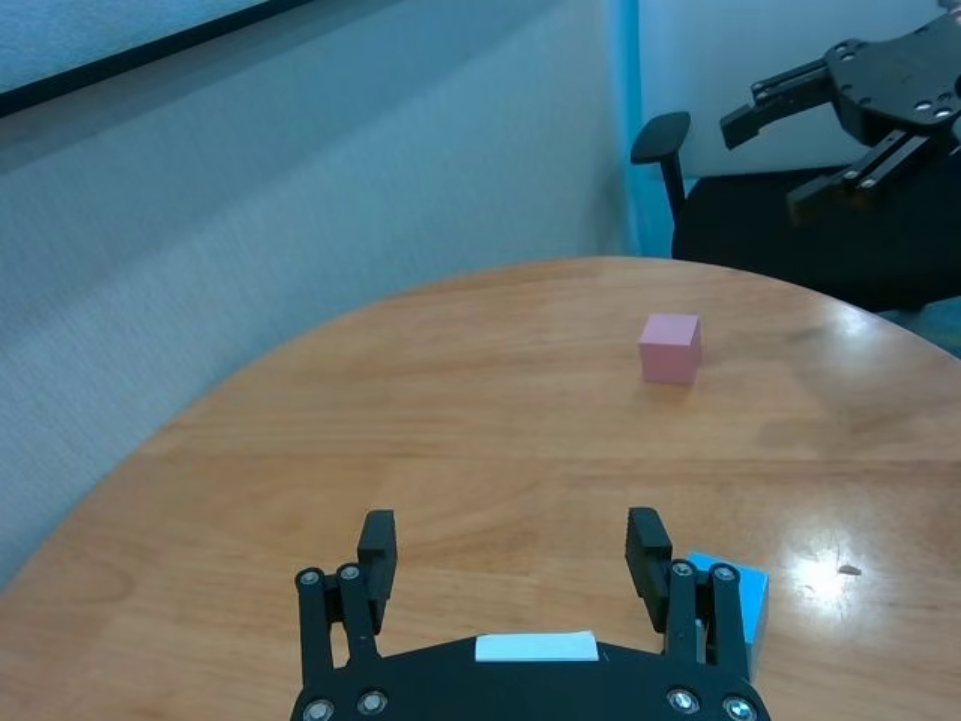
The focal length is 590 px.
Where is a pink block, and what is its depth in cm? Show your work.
Position in the image: (671, 337)
Opposite edges: (670, 314), (670, 382)
Size in the image = 382 − 314 = 68 px
True size ≈ 4.1 cm
Distance = focal length × true size / size in the image = 590 × 4.1 / 68 = 35.6 cm
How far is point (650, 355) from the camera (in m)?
0.35
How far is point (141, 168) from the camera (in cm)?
44.9
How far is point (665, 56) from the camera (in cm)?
116.3
